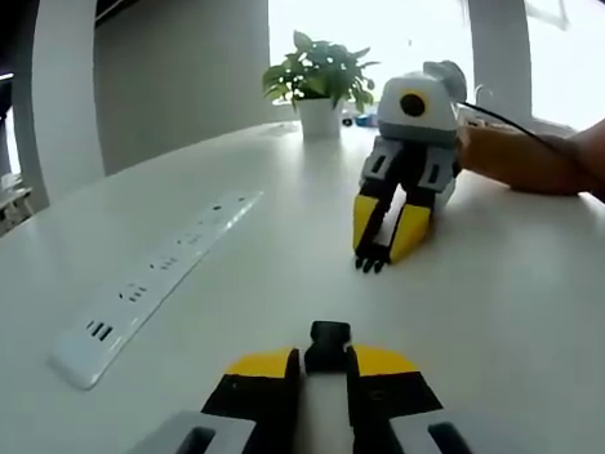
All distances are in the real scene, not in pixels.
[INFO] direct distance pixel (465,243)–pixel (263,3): 259cm
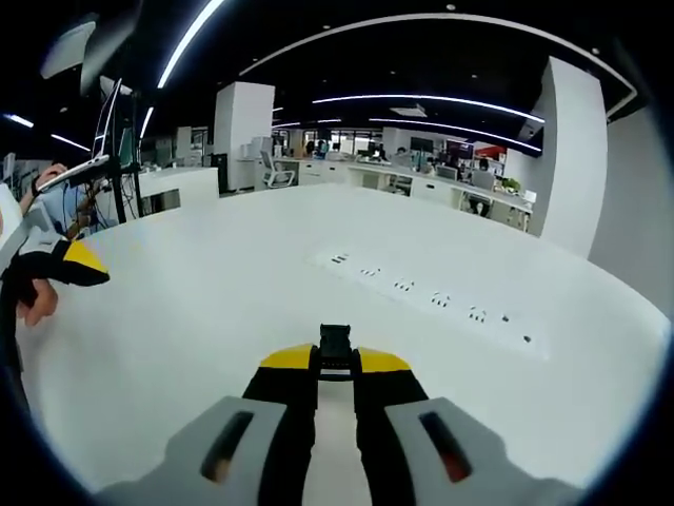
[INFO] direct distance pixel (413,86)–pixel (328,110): 215cm
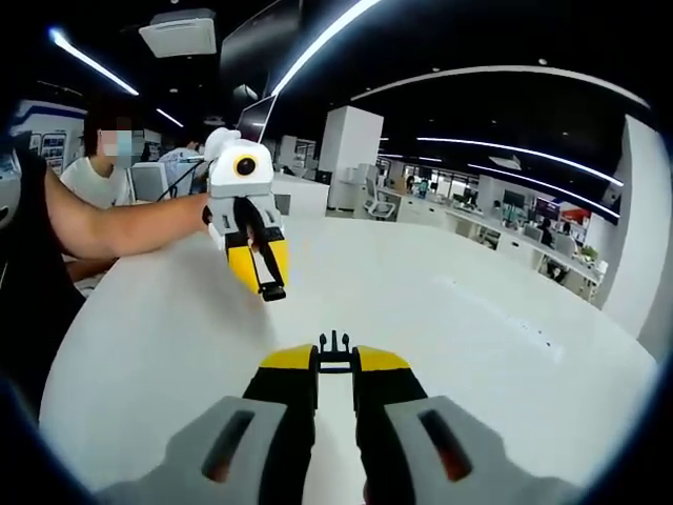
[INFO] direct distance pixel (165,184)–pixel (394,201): 316cm
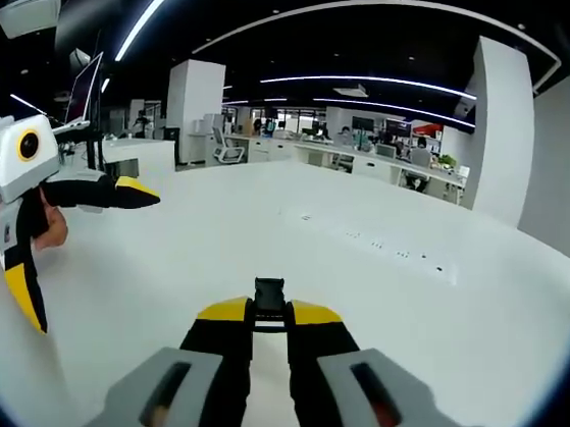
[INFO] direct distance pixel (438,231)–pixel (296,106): 525cm
